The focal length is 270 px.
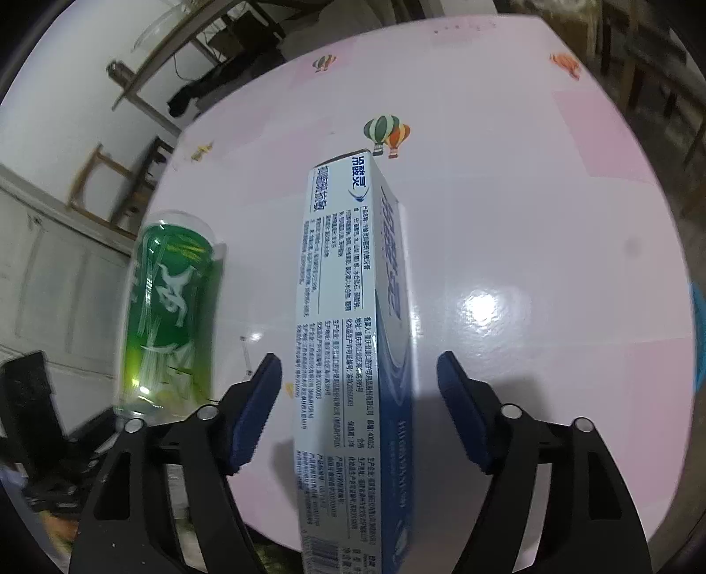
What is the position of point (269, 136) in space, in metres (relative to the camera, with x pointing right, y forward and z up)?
(-0.096, 0.240, 0.161)

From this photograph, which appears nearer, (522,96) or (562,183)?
(562,183)

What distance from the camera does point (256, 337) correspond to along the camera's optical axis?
0.162m

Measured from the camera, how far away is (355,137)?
18.6 cm

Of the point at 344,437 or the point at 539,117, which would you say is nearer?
the point at 344,437

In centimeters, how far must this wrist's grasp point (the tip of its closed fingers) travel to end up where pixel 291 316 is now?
5.4

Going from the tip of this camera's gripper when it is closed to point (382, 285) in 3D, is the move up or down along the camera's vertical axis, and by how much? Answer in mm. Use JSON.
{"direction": "up", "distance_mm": 38}

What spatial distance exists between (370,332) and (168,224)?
17.3cm

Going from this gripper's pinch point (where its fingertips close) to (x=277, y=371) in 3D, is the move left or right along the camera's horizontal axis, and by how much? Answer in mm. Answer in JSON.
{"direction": "left", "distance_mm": 35}

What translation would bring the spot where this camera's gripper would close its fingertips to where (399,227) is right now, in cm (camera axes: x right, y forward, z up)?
(2.0, 1.6, 7.1)

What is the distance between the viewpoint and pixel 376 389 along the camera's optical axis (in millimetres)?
90

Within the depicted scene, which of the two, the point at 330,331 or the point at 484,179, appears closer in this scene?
the point at 330,331

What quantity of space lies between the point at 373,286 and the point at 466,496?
4.16 inches

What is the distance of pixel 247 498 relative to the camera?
128mm

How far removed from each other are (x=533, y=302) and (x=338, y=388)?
0.310 ft

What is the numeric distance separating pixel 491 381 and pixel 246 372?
14.1 centimetres

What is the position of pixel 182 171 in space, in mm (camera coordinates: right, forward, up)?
(-279, 326, 185)

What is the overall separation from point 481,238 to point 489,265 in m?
0.015

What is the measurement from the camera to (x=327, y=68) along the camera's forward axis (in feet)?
0.829

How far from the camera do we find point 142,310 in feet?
0.459

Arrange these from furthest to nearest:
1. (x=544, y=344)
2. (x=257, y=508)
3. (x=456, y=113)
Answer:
(x=456, y=113) → (x=257, y=508) → (x=544, y=344)

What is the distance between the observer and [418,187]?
0.495 ft

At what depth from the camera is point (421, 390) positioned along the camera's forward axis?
11.7 cm

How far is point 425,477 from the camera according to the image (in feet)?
0.333

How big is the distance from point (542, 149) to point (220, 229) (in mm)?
259

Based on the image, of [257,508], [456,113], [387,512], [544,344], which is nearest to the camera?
[387,512]

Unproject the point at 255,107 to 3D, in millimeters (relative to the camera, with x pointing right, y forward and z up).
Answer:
(-146, 292, 253)
